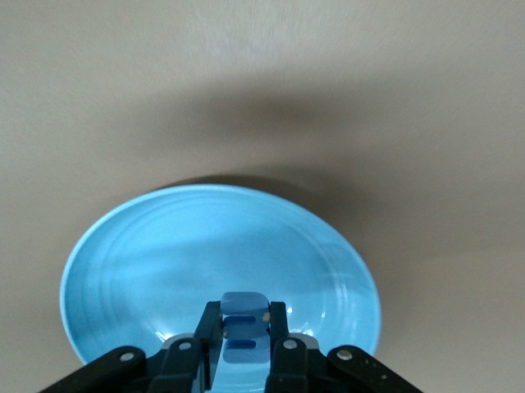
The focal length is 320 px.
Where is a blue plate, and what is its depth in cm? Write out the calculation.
Location: (175, 247)
Edge pixels: (63, 276), (365, 266)
Span in pixels = √((365 − 63)² + (276 − 266)²) = 302 px
Real span ≈ 17.3 cm
Distance from the camera = focal length × real span / span in pixels = 320 × 17.3 / 302 = 18.3 cm
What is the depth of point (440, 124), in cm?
17.2
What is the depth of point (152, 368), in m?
0.110
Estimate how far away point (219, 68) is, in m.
0.163
